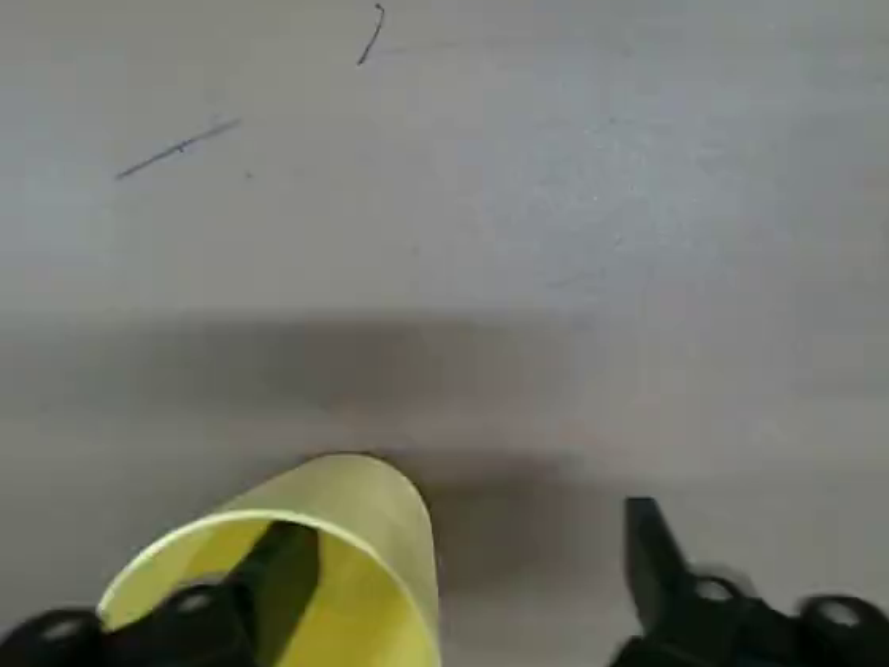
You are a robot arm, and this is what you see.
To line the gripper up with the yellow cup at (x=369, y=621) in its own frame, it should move 3.3 cm left and 4.4 cm down.
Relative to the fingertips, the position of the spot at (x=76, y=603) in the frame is lower.
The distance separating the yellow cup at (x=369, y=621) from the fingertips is 5.8 cm.
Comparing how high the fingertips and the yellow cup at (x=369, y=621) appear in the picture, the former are higher.
